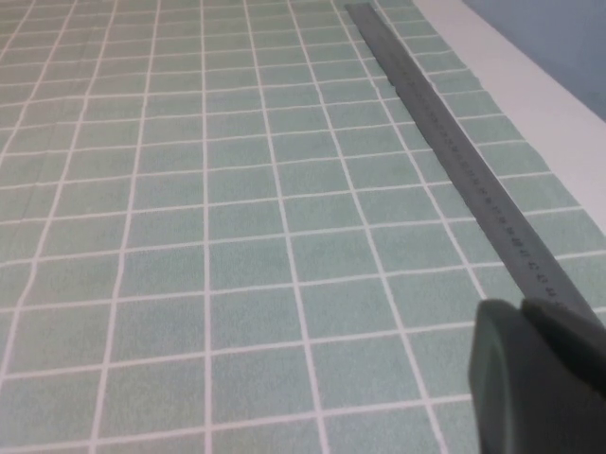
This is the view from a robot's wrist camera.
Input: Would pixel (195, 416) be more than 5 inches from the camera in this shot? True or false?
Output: True
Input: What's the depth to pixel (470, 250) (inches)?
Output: The depth is 13.3 inches.
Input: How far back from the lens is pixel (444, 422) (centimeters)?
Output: Looks like 25.2 centimeters.
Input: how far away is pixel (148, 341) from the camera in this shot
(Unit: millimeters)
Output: Around 290 millimeters.
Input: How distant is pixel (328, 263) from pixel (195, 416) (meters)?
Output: Around 0.118 meters.
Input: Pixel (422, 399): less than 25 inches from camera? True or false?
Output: True
